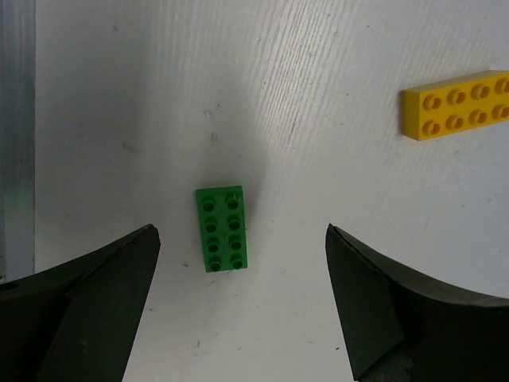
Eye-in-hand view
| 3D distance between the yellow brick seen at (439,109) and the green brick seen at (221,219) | 16 cm |
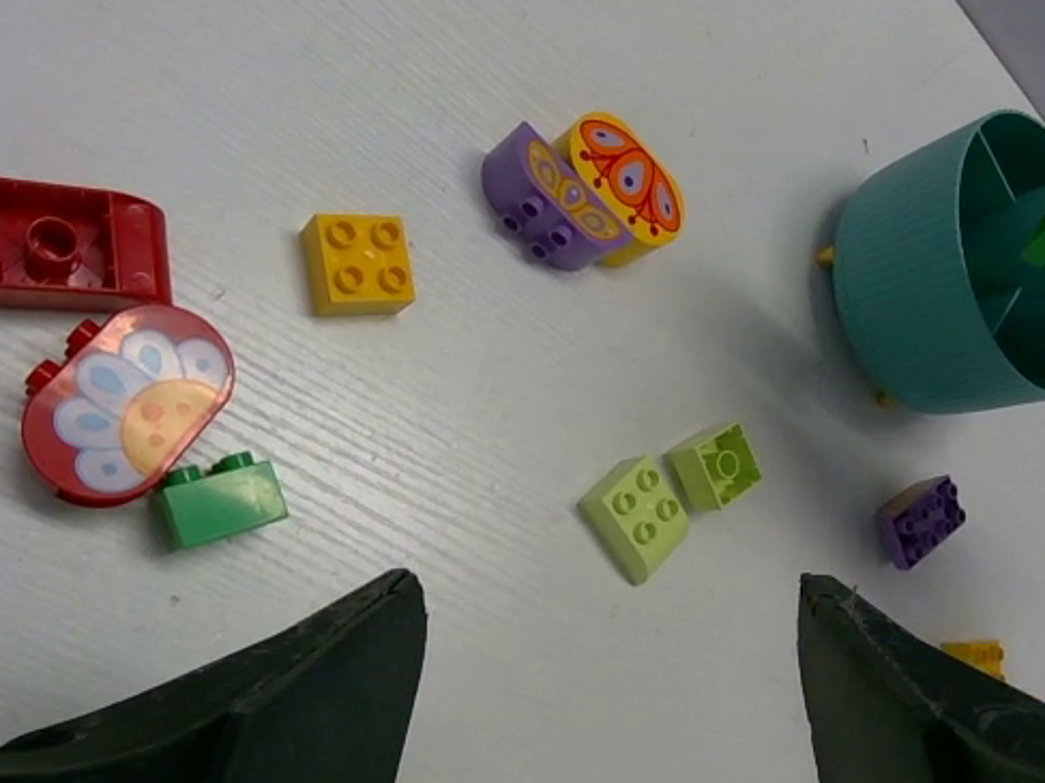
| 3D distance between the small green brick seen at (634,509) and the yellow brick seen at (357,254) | 15 cm |
